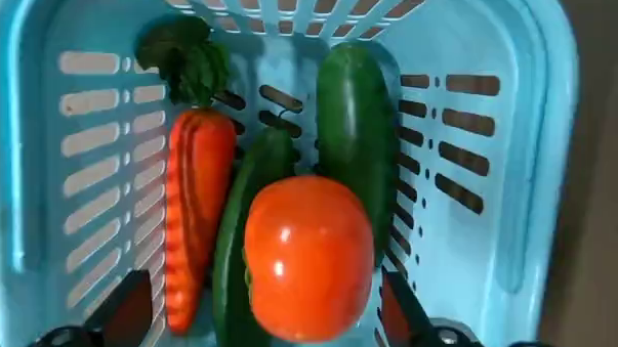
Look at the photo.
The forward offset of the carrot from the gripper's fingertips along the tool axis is four inches.
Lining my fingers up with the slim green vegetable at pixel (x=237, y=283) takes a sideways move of one inch to the left.
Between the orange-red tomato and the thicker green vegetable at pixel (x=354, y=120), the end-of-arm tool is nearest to the orange-red tomato.
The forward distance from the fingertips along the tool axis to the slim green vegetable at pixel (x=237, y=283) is four inches.
